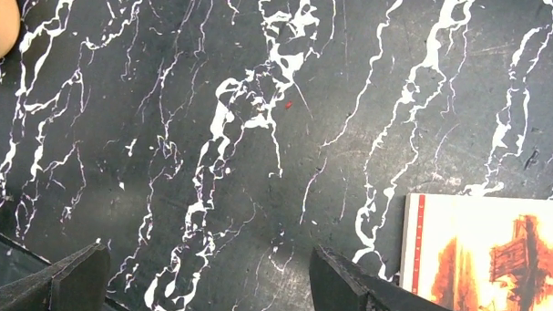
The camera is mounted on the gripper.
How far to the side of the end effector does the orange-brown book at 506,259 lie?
Roughly 18.2 centimeters to the right.
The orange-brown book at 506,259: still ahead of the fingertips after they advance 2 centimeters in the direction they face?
Yes.
